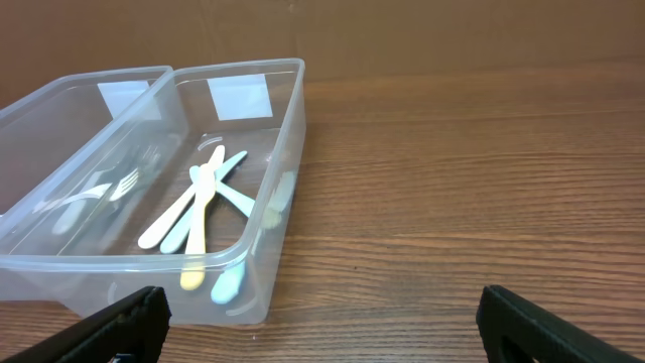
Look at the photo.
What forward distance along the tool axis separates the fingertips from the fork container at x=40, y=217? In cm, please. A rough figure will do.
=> 13 cm
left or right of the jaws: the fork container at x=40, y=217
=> left
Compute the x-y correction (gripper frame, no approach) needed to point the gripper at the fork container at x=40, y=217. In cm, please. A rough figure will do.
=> 21 cm left; 5 cm down
